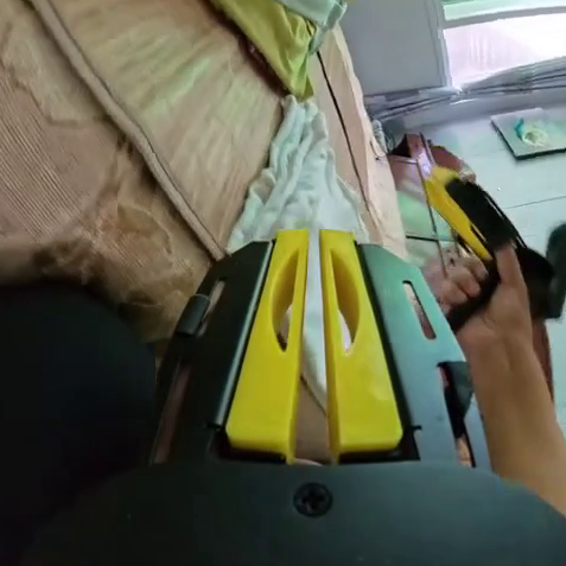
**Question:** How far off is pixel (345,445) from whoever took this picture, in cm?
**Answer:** I'd say 6.5 cm.

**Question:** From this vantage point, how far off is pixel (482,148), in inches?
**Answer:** That's 107.8 in.

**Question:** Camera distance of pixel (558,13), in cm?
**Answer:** Depth: 186.8 cm.

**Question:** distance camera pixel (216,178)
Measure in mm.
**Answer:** I'd say 323 mm.

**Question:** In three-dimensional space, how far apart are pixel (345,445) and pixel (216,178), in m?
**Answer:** Roughly 0.303 m.

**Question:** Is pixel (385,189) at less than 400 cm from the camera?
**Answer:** yep

